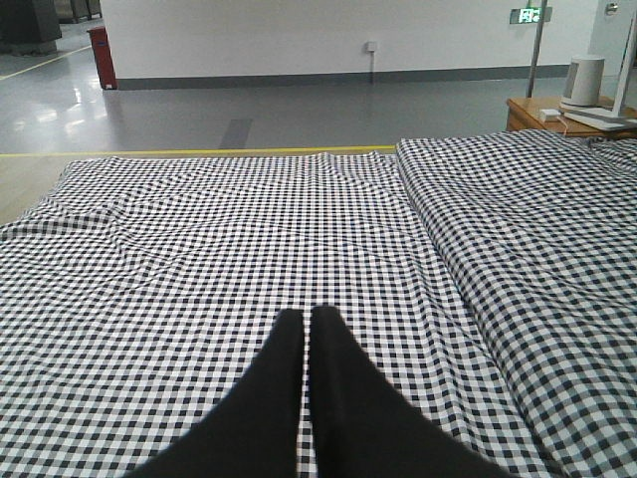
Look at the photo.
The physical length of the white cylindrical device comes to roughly 7.2 in.
